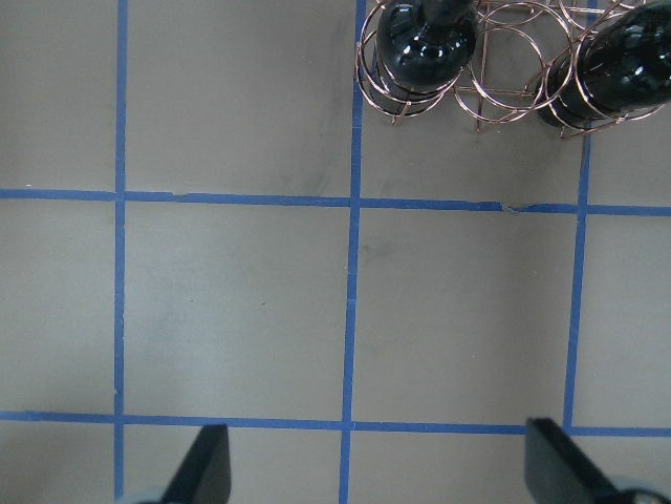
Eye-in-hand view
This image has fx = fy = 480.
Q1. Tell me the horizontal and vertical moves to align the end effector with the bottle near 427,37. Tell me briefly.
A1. You'd go 0.05 m to the right and 0.18 m up.

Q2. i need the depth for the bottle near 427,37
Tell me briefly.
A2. It's about 0.31 m away.

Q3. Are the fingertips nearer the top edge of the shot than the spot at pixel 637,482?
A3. Yes.

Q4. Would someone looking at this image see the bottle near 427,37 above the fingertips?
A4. Yes.

